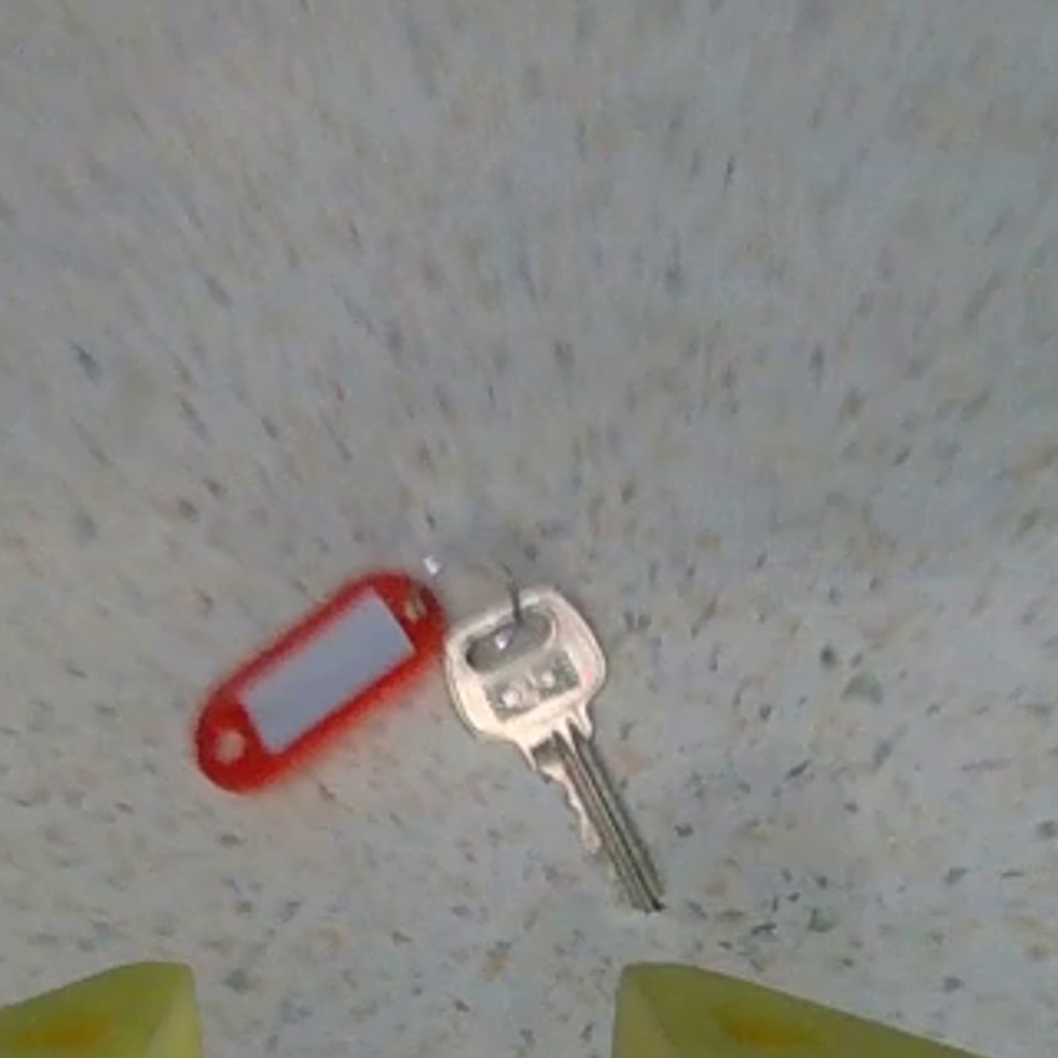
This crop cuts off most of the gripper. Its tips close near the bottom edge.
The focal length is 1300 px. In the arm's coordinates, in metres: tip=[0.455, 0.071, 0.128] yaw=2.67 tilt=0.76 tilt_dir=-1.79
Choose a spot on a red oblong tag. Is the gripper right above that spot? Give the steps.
Red oblong tag: at (315, 679)
Spot straight below the gripper: (576, 956)
Error right in the picture ~ -0.041 m
Error up in the picture ~ 0.045 m
Picture right, in the arm's axes = (cos(yaw), sin(yaw)) = (cos(2.67), sin(2.67)) = (-0.891, 0.454)
Picture up, in the arm's axes = (-sin(yaw), cos(yaw)) = (-0.454, -0.891)
Move = error right * picture right + error up * picture up = -0.041 * (-0.891, 0.454) + 0.045 * (-0.454, -0.891) = (0.016, -0.059) m
Target = tip + move = (0.455, 0.071) + (0.016, -0.059) = (0.471, 0.012) m
Length of the move = sqrt(0.016**2 + (-0.059)**2) = 0.061 m
Lined up (within 0.02 m)? 0.061 >= 0.02, so no
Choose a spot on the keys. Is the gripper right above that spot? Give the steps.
Keys: at (543, 712)
Spot straight below the gripper: (576, 956)
Error right in the picture ~ -0.003 m
Error up in the picture ~ 0.038 m
Picture right, in the arm's axes = (cos(yaw), sin(yaw)) = (cos(2.67), sin(2.67)) = (-0.891, 0.454)
Picture up, in the arm's axes = (-sin(yaw), cos(yaw)) = (-0.454, -0.891)
Move = error right * picture right + error up * picture up = -0.003 * (-0.891, 0.454) + 0.038 * (-0.454, -0.891) = (-0.015, -0.035) m
Target = tip + move = (0.455, 0.071) + (-0.015, -0.035) = (0.440, 0.036) m
Length of the move = sqrt((-0.015)**2 + (-0.035)**2) = 0.038 m
Lined up (within 0.02 m)? 0.038 >= 0.02, so no
